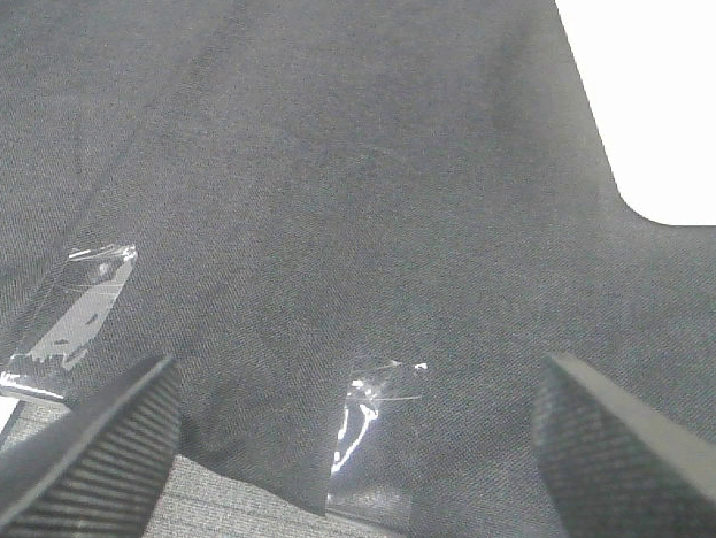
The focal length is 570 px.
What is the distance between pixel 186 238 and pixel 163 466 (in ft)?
1.056

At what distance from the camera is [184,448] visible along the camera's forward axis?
0.346m

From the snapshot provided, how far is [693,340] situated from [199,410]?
1.031 ft

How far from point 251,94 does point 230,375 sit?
25.8 cm

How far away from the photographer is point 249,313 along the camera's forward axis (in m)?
0.385

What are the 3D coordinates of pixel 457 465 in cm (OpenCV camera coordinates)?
(5.7, 11.2, 33.6)

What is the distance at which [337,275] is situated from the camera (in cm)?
40.1

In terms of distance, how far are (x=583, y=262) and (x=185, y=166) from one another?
0.308 metres

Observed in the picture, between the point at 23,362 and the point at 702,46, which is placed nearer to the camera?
the point at 23,362

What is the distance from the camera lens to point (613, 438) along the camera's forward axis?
92 mm

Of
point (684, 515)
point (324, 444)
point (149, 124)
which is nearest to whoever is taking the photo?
point (684, 515)

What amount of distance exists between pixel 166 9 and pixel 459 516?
522 mm

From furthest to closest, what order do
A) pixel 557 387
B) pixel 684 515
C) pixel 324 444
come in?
pixel 324 444
pixel 557 387
pixel 684 515

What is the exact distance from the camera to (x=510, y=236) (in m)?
0.419

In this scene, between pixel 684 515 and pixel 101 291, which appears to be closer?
pixel 684 515

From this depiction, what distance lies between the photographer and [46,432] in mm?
87

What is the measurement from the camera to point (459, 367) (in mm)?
366

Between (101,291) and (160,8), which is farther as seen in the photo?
(160,8)

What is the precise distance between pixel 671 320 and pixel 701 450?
1.111 feet

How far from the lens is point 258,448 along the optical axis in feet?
1.124

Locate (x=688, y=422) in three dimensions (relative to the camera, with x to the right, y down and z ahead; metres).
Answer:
(0.196, 0.090, 0.347)

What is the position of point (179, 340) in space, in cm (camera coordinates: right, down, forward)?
(-11.5, 4.6, 37.4)

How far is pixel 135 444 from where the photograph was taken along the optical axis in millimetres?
98
